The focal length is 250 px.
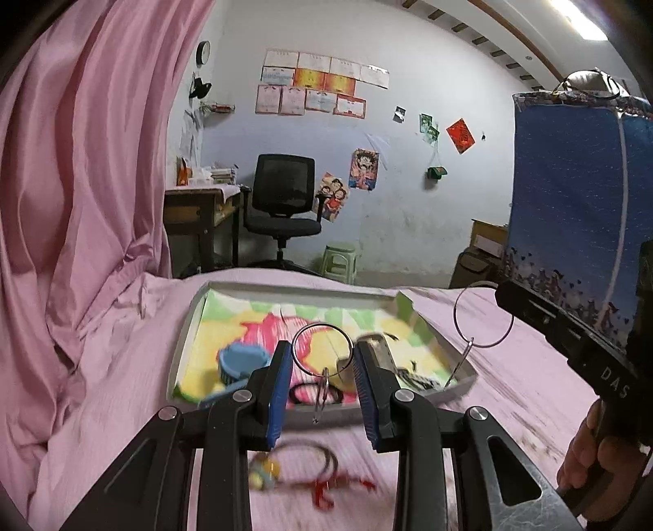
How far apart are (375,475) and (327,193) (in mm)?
2123

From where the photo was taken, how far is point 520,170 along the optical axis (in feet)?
3.297

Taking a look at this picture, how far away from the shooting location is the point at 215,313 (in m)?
0.343

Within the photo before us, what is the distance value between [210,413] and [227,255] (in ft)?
7.035

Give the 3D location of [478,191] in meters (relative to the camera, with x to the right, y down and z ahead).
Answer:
(1.783, -1.057, 2.334)

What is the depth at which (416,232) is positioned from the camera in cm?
236.3

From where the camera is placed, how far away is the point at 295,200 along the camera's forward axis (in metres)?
1.825

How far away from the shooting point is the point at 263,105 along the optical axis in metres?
1.659

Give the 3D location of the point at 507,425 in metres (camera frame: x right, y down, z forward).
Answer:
(0.225, 0.172, 0.207)

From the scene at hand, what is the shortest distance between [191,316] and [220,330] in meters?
0.045

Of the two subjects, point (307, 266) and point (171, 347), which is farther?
point (307, 266)

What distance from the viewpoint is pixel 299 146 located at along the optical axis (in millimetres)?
1867

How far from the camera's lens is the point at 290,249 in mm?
2176

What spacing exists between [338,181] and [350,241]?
56.1cm

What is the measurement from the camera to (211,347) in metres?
0.278

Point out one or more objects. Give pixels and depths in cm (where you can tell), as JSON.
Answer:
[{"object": "black hair tie", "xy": [314, 394]}, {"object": "white tray", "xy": [187, 329], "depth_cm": 26.5}, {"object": "pink curtain", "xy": [82, 204]}, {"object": "blue fabric cabinet", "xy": [571, 204]}, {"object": "blue round container", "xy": [241, 362], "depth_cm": 22.8}, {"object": "silver hoop earring", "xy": [322, 349]}]

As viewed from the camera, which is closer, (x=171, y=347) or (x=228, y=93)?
(x=171, y=347)

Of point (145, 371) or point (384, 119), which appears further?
point (384, 119)
